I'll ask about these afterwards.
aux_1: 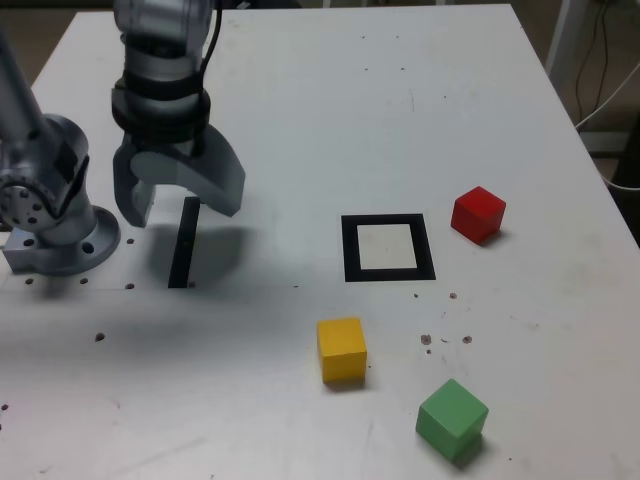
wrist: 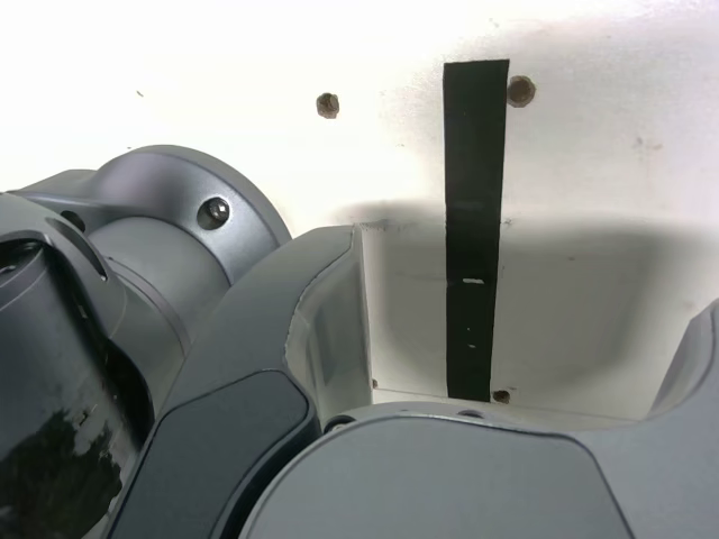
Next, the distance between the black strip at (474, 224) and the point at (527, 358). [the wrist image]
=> about 69 millimeters
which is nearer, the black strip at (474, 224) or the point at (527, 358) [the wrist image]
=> the black strip at (474, 224)
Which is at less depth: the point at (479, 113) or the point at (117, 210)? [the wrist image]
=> the point at (479, 113)
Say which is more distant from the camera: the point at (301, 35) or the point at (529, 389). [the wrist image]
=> the point at (529, 389)
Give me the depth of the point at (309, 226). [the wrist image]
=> about 182 millimeters
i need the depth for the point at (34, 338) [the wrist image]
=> about 106 millimeters
